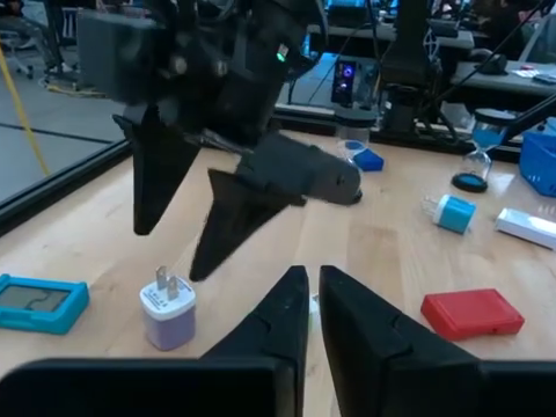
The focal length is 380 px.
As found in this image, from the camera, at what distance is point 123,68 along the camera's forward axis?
0.156 meters

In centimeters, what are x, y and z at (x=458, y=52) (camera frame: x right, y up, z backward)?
(44.0, 38.1, -91.8)

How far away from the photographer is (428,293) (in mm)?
306

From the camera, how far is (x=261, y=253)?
13.30 inches

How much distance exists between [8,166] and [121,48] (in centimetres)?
254.2

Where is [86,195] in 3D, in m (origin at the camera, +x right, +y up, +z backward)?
(-0.209, 0.014, -0.406)

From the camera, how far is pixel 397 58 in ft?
1.849

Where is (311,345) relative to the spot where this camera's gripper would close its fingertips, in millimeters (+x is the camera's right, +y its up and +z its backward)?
(13, -72, -141)

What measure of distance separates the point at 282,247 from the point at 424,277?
5.02 inches

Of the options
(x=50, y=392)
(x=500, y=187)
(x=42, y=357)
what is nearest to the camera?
(x=50, y=392)

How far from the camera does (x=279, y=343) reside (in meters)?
0.062

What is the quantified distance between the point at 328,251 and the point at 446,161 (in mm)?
342

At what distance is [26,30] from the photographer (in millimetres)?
3621

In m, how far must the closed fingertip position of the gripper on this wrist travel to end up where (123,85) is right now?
0.117

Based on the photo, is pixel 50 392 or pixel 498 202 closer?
pixel 50 392

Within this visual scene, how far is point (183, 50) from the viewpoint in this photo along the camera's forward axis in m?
0.169

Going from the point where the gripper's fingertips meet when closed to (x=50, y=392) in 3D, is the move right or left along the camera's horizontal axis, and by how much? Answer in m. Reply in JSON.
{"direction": "left", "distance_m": 0.031}

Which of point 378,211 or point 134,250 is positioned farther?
point 378,211

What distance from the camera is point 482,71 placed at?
94.9 centimetres

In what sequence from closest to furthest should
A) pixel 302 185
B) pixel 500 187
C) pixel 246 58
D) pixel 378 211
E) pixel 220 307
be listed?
pixel 302 185 < pixel 246 58 < pixel 220 307 < pixel 378 211 < pixel 500 187

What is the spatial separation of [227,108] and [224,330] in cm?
14.8

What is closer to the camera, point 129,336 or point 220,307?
point 129,336

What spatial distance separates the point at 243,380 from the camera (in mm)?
35

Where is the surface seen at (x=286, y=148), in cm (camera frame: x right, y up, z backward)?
(0.4, 2.5, -15.6)

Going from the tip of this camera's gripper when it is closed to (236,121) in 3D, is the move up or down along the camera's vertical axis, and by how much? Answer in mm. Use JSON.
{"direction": "up", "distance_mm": 67}

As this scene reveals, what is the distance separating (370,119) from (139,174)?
0.260 m

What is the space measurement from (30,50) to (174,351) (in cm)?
478.9
